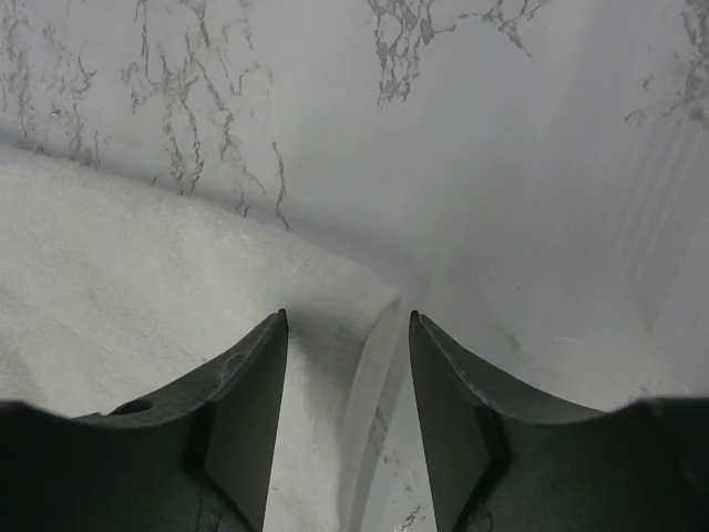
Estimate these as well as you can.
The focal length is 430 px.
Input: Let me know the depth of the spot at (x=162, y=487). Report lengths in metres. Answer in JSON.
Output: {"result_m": 0.057}
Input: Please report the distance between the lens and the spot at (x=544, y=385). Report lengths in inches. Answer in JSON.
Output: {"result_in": 6.4}
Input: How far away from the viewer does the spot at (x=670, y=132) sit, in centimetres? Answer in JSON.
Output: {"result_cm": 14.9}
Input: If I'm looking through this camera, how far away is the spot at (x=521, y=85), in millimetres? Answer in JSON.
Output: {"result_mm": 157}
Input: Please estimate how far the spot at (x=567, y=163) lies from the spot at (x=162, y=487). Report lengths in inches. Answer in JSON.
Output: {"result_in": 6.2}
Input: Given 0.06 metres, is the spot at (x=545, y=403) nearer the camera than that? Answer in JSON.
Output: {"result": false}
